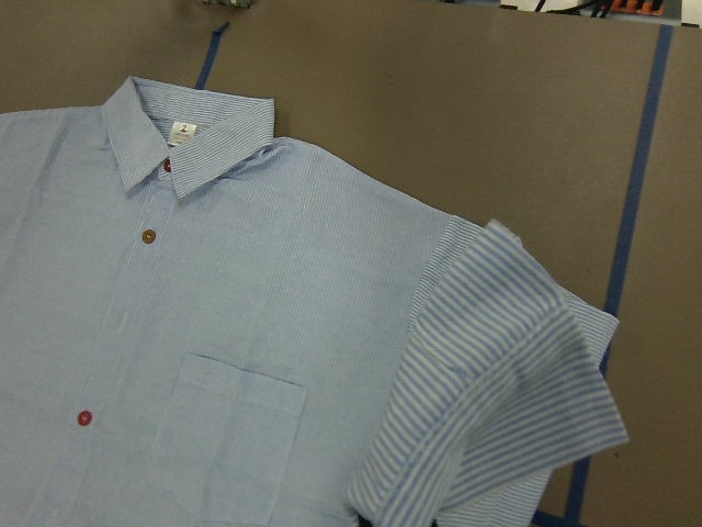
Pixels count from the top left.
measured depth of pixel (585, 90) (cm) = 41.7
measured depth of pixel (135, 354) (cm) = 44.2
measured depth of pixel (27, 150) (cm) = 52.2
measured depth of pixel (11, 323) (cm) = 47.4
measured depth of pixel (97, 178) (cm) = 49.5
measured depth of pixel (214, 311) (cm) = 43.6
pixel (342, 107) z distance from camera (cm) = 45.9
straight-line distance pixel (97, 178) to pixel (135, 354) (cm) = 18.1
